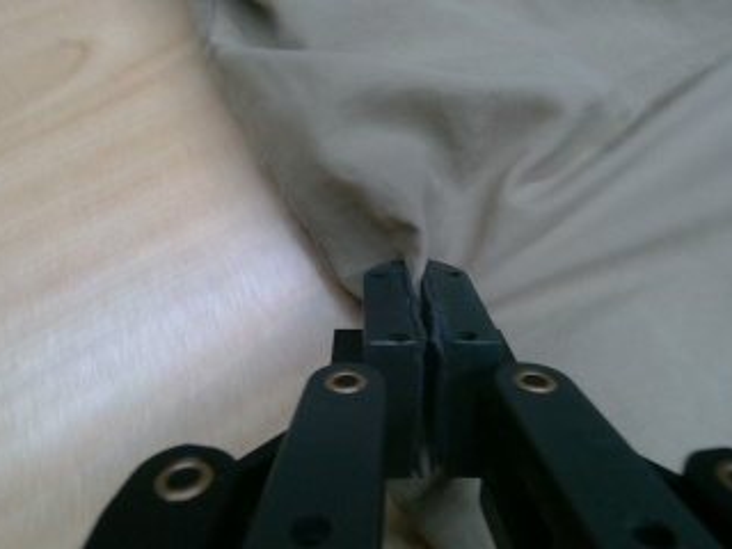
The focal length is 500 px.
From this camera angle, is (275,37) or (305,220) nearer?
(305,220)

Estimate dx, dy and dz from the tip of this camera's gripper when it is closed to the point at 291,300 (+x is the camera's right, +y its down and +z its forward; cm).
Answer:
(-2.7, 0.0, 0.4)

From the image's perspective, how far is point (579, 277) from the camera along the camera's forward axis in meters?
0.104

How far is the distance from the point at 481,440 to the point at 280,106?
0.083 meters

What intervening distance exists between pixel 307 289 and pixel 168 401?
39 mm

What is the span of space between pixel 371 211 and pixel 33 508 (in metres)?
0.089

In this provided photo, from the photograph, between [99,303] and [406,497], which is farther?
[99,303]

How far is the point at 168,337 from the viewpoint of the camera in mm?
111

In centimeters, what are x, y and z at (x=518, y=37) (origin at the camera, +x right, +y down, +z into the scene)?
(4.4, -6.9, 14.4)

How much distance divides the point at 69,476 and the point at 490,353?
3.41 inches

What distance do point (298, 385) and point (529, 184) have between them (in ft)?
0.230

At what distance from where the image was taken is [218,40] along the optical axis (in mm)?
134

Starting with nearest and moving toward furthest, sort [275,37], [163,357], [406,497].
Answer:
[406,497] → [163,357] → [275,37]

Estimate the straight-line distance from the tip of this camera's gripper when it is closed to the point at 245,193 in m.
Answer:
0.050

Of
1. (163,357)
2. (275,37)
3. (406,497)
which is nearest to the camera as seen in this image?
(406,497)

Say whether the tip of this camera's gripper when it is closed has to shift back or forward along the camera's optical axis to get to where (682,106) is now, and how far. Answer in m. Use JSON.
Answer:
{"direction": "forward", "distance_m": 0.026}

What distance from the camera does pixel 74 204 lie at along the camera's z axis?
0.392 ft

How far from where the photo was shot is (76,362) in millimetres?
106

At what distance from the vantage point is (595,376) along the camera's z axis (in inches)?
3.83

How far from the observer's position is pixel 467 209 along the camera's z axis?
10.9cm

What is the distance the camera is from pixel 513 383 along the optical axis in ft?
0.233

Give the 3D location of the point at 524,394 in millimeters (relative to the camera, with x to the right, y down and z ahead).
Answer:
(22, 17, 69)

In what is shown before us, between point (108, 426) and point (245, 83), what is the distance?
8.3 centimetres

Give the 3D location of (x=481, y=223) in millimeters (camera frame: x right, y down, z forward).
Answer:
(25, -11, 107)

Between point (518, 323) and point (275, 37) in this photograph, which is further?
point (275, 37)

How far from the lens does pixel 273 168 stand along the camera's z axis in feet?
0.370

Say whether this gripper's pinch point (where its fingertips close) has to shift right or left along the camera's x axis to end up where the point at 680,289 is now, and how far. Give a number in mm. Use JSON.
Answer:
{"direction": "right", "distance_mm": 60}
